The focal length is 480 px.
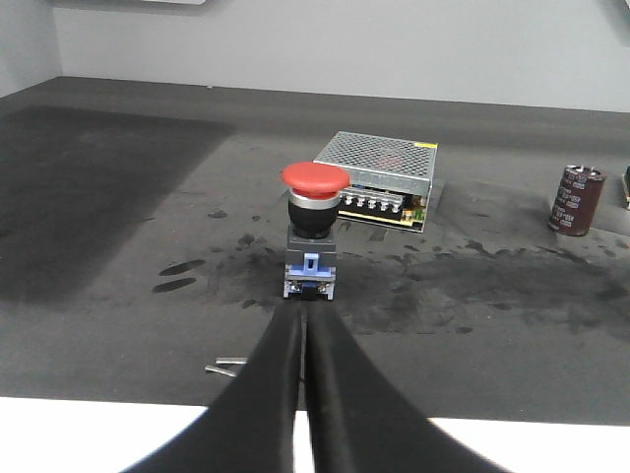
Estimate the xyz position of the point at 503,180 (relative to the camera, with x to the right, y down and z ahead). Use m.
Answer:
(0.208, -0.037, 0.508)

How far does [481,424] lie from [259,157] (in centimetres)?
39.3

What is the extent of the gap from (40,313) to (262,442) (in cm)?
24.5

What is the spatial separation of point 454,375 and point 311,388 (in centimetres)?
17.6

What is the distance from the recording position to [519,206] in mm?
447

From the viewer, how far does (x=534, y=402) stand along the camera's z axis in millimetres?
230

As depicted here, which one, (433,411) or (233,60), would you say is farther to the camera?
(233,60)

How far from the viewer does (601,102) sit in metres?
0.882

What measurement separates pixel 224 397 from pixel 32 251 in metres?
0.298

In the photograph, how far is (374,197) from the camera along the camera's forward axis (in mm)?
388

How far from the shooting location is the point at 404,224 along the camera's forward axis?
1.261ft

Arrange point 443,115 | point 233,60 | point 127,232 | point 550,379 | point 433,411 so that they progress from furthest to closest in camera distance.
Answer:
point 233,60 > point 443,115 > point 127,232 > point 550,379 > point 433,411

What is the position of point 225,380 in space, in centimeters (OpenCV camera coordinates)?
(-3.7, 7.8, 23.2)

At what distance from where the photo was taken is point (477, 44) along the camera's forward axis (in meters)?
0.836

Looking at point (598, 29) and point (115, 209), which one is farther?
point (598, 29)

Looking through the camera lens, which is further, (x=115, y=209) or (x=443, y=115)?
(x=443, y=115)

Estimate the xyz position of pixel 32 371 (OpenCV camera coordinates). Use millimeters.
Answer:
(-125, 72, 228)

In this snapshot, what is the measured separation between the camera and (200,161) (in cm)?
50.4

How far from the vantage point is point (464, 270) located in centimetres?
33.6

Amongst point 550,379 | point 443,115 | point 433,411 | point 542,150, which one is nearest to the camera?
point 433,411

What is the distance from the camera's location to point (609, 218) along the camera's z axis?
0.436 metres

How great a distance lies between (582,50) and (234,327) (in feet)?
2.780

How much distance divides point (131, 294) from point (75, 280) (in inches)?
1.55
